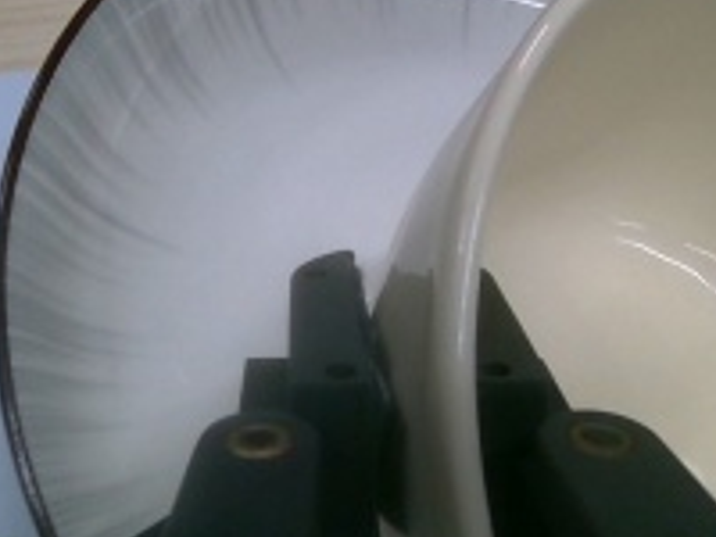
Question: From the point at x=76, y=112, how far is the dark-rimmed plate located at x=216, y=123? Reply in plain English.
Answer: 32mm or so.

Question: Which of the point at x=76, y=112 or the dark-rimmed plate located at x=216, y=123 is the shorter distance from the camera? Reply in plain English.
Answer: The point at x=76, y=112 is the nearer one.

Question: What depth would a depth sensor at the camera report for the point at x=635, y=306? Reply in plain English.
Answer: It's roughly 138mm from the lens.

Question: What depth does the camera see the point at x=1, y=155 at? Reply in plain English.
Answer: 138mm or so.

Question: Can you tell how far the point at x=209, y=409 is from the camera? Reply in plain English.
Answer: 128mm or so.

